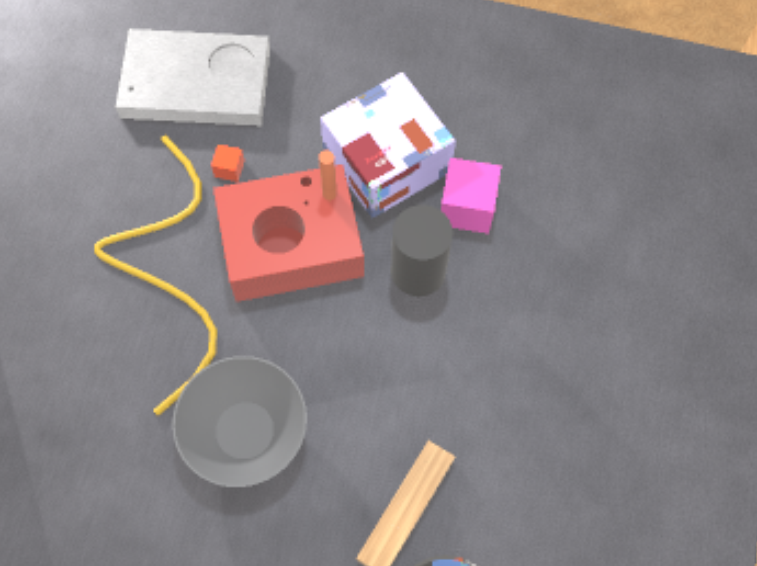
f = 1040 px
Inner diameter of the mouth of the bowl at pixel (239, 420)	10 centimeters
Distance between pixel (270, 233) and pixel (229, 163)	7 centimeters
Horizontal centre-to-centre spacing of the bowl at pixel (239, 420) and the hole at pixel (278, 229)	16 centimeters
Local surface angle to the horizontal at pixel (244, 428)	0°
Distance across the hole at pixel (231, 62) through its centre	4 centimeters
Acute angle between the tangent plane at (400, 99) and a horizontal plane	0°
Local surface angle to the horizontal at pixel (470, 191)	0°
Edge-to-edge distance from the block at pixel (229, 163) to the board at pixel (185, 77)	3 centimeters
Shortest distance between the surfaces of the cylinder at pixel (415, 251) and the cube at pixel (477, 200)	2 centimeters
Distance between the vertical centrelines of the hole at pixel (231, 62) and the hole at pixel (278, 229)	18 centimeters
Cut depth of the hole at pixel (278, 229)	4 centimeters
